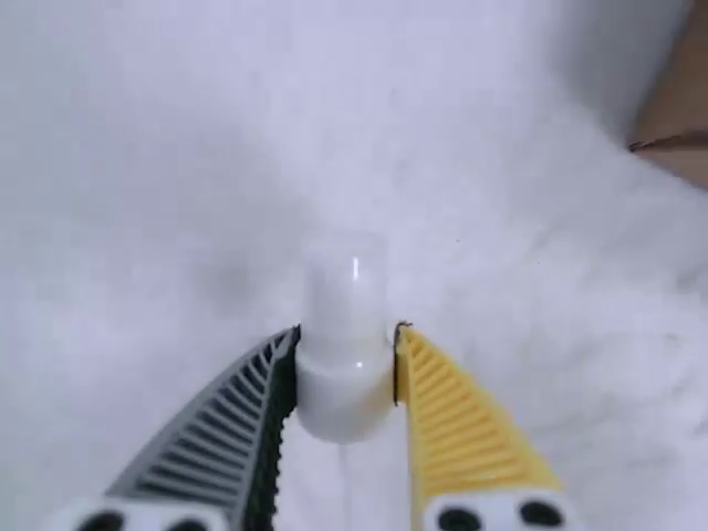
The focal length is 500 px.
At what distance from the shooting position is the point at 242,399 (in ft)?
0.331

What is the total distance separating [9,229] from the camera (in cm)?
15.5

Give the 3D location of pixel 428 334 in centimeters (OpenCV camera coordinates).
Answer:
(2.5, 2.3, 16.8)

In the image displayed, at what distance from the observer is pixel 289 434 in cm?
17.2

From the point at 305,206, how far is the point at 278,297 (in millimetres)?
31

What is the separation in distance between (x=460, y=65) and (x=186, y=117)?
0.085 meters

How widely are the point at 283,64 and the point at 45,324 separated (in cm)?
11.2

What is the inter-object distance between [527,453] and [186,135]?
0.417 feet

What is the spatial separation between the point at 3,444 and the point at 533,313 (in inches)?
7.24

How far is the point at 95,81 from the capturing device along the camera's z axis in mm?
148

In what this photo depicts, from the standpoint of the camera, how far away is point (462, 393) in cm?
10.5

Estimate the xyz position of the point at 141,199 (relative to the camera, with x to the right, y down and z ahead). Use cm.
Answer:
(-6.6, -2.1, 15.5)

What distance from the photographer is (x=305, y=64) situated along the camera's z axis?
150 mm

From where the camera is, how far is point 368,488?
0.581 ft

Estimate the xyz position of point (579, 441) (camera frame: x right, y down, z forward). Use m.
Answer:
(0.079, 0.062, 0.178)

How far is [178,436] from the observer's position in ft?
0.297

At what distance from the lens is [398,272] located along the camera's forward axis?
0.164m
